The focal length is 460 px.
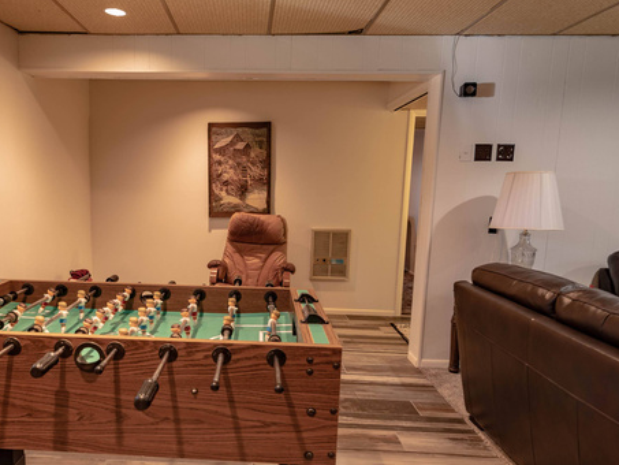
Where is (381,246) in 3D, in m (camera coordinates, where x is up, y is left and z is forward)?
(-0.19, -0.65, 4.96)

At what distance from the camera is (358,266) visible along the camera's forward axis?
4.95 metres

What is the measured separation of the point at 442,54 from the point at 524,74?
0.59 metres

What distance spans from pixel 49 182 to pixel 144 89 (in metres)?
1.51

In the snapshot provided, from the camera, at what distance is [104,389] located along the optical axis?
122 cm

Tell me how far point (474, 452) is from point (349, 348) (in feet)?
5.02

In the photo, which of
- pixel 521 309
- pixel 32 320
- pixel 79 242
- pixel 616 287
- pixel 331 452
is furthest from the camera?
pixel 79 242

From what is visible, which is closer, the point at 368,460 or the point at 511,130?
the point at 368,460

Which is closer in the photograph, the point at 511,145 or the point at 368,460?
the point at 368,460

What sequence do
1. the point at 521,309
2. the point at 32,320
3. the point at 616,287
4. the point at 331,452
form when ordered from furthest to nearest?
the point at 616,287
the point at 521,309
the point at 32,320
the point at 331,452

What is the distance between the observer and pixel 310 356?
1273 millimetres

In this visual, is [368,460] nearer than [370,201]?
Yes

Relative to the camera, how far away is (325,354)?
1283 millimetres

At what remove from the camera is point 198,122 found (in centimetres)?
461

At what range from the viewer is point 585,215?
12.3 ft

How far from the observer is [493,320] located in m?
2.36

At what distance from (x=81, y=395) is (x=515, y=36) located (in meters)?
3.54

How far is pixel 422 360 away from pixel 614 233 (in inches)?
64.6

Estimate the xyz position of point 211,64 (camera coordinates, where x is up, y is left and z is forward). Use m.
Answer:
(1.15, 0.74, 3.24)

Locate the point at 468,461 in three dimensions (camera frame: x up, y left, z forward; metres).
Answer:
(-1.13, -0.72, 2.33)

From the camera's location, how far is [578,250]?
149 inches

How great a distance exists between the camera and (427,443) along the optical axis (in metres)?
2.46

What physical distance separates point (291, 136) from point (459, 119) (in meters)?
1.72
